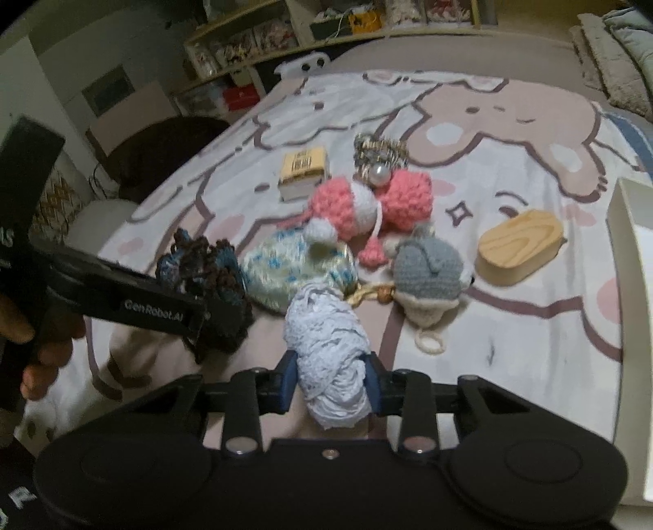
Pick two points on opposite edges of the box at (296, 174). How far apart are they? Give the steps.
True span ≈ 5.6 cm
Edges: (279, 178), (328, 169)
Span in pixels = √((328 − 279)² + (178 − 169)²) = 50 px
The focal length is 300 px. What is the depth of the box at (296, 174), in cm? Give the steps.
Distance = focal length × true span ÷ span in pixels = 300 × 5.6 ÷ 50 = 33.6 cm
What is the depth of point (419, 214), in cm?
24.3
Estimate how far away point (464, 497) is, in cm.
3.9
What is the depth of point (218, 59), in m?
1.24
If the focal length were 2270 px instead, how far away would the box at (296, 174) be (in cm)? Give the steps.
Distance = focal length × true span ÷ span in pixels = 2270 × 5.6 ÷ 50 = 254.2 cm
